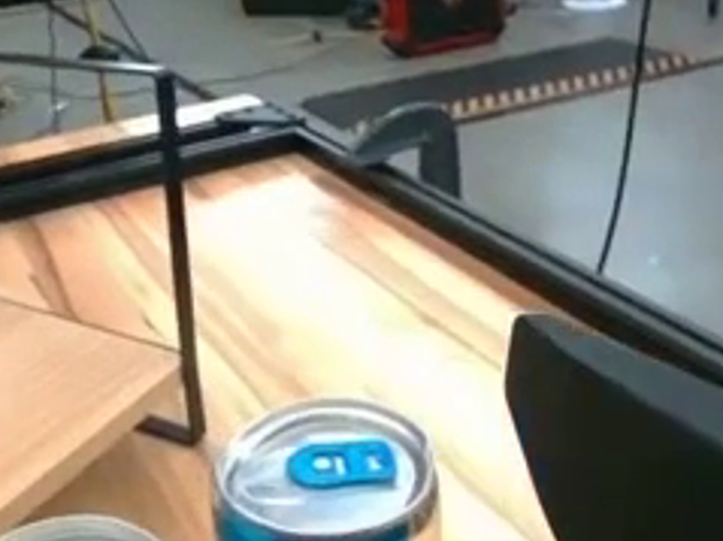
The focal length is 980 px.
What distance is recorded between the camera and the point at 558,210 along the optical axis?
2.82 metres

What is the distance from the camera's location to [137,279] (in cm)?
62.0

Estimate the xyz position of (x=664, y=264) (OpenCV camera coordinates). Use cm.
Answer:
(69.1, -2.2, 250.9)

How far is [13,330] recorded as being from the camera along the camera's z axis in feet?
1.54

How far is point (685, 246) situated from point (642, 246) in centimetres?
9.5

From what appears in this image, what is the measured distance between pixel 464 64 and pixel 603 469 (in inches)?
163.53

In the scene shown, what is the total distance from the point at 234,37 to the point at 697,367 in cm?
445.4

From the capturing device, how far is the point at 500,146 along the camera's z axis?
3.29 metres

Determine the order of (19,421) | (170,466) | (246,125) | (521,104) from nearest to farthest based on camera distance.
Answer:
(19,421) < (170,466) < (246,125) < (521,104)

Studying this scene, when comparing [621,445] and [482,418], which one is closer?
[621,445]

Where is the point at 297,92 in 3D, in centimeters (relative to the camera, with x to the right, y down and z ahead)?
(-26.4, -72.0, 394.1)

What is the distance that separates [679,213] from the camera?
277.5 centimetres

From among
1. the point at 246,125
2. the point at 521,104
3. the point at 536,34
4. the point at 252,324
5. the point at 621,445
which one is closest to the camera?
the point at 621,445

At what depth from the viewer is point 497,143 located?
3320mm

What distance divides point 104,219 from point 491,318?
0.988 ft

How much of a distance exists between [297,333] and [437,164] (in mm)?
267

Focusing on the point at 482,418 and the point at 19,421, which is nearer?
the point at 19,421

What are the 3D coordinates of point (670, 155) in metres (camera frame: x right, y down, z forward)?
(0.892, -0.351, 3.138)

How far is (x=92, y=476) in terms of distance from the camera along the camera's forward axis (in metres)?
0.44

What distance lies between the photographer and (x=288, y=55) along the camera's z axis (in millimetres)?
4374

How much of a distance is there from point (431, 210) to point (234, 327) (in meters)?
0.18

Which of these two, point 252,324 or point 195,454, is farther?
point 252,324

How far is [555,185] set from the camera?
2.98 meters
